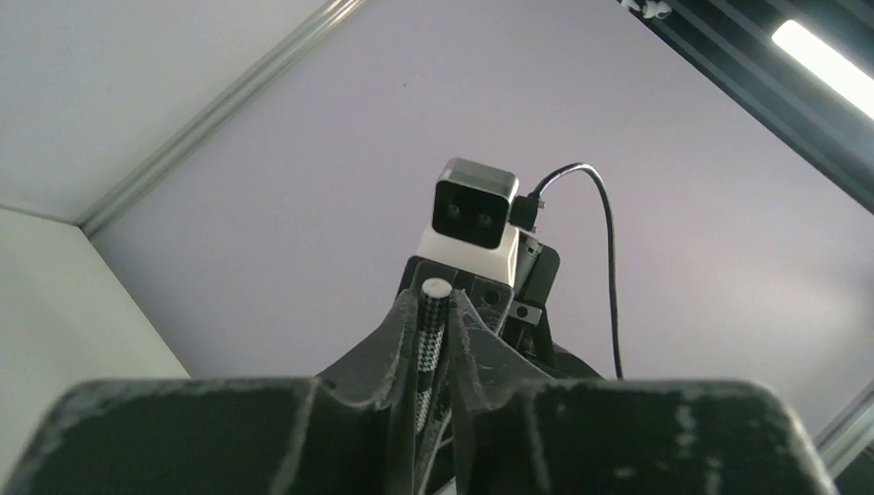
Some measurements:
Quick one: depth of the black-and-white houndstooth pen in centimetres? Number only. -> 14.1
